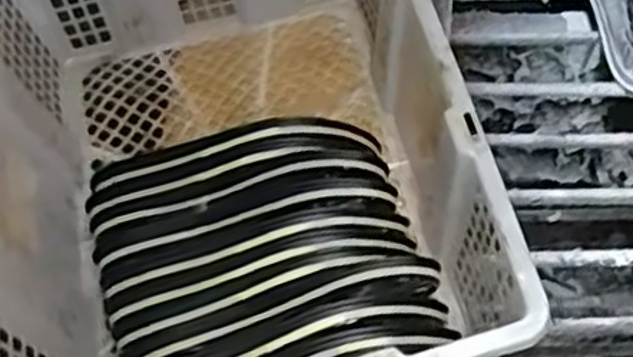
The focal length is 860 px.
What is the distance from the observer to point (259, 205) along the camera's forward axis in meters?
0.661

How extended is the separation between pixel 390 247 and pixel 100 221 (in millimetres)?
229

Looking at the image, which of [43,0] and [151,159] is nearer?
[151,159]

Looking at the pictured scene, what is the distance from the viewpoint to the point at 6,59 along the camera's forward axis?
73.7 cm

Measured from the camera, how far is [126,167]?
0.718 metres

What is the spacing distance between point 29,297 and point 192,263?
11.1 centimetres

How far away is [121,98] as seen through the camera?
2.752ft

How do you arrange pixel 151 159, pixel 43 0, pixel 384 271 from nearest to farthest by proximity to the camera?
pixel 384 271 → pixel 151 159 → pixel 43 0

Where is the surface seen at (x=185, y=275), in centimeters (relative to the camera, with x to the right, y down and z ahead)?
(-9.4, 7.1, 65.4)

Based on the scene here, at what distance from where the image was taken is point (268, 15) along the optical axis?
87.1 cm

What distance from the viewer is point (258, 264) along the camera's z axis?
64.3 centimetres

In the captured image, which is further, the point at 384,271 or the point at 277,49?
the point at 277,49

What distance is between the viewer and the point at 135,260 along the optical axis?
0.668 meters

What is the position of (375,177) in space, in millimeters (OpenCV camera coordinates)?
(46, -1, 655)

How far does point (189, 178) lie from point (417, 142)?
197 mm

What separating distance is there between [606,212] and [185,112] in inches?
26.36

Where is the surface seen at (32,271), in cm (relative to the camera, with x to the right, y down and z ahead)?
(-19.9, 6.5, 64.4)

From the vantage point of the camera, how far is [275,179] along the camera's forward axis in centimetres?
66.5

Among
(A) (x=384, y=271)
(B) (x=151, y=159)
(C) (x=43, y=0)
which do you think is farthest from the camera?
(C) (x=43, y=0)

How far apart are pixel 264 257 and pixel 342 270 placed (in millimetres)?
62

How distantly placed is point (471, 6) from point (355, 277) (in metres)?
0.452

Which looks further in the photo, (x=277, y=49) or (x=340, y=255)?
(x=277, y=49)

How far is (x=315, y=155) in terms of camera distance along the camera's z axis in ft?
2.178
